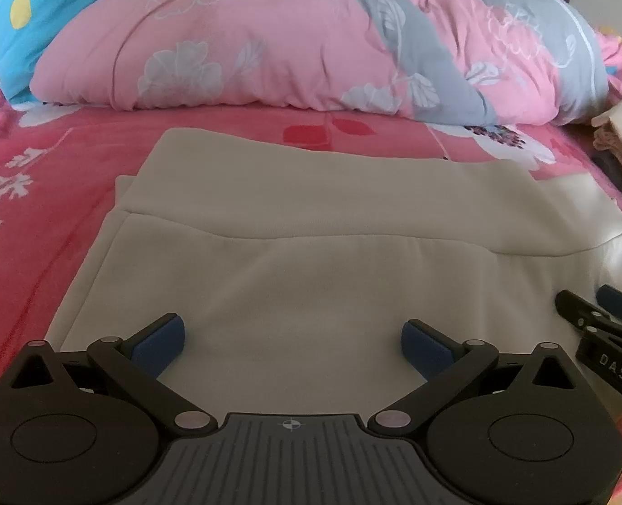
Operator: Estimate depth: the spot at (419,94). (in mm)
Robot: 376 mm
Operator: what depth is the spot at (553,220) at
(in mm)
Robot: 212 mm
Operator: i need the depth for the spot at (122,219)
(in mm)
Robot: 164 mm
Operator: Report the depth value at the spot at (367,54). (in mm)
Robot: 351 mm
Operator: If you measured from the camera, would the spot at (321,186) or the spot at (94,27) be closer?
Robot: The spot at (321,186)
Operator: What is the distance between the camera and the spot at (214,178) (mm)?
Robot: 194 mm
